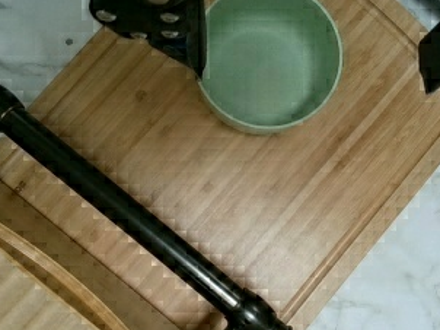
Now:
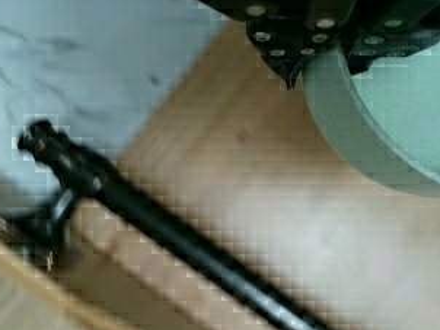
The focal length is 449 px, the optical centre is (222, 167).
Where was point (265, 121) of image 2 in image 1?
[161, 85]
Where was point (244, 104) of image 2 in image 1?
[144, 68]
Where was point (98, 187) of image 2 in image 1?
[4, 118]
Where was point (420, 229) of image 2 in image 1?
[278, 181]
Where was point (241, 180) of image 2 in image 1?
[137, 132]
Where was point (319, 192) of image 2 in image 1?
[201, 146]
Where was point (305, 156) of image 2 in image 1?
[191, 116]
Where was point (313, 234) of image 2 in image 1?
[194, 180]
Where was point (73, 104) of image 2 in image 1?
out of view
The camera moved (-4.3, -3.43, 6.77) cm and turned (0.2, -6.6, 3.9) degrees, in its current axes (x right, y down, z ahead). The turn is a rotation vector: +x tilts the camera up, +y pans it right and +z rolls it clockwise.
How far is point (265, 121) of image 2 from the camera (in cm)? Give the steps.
In image 1: (161, 85)
Lens distortion: small
Without the rotation = (161, 85) rotated by (-0.2, 6.6, -3.9) degrees = (208, 90)
Parallax in x = 208 − 265 = -57 px
Pixels from centre = 208 − 222 = -14 px
Depth = (focal length × move right − pixels from centre × move ahead) ÷ parallax = (449 × (-4.3) − (-14) × 6.77) ÷ (-57) = (-1930.7 − (-94.78)) ÷ (-57) = -1835.92 ÷ (-57) = 32.2 cm
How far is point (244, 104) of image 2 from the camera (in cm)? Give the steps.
In image 1: (144, 68)
Lens distortion: small
Without the rotation = (144, 68) rotated by (-0.2, 6.6, -3.9) degrees = (190, 75)
Parallax in x = 190 − 244 = -54 px
Pixels from centre = 190 − 222 = -32 px
Depth = (focal length × move right − pixels from centre × move ahead) ÷ parallax = (449 × (-4.3) − (-32) × 6.77) ÷ (-54) = (-1930.7 − (-216.64)) ÷ (-54) = -1714.06 ÷ (-54) = 31.7 cm
